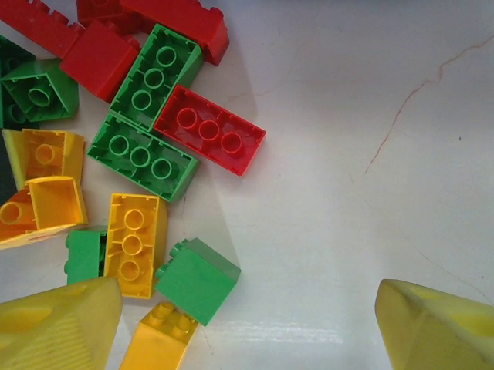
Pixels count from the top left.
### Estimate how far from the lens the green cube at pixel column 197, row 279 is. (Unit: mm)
around 175 millimetres

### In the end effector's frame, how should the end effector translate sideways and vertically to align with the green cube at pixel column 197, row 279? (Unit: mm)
left 29 millimetres / down 55 millimetres

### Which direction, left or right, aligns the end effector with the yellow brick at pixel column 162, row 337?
left

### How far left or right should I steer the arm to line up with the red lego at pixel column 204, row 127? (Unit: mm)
left 28 millimetres

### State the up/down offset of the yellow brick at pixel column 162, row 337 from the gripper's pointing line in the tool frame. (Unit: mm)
down 85 millimetres

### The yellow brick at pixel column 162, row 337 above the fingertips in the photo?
no

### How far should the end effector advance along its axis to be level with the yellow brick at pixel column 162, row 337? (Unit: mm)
around 47 millimetres

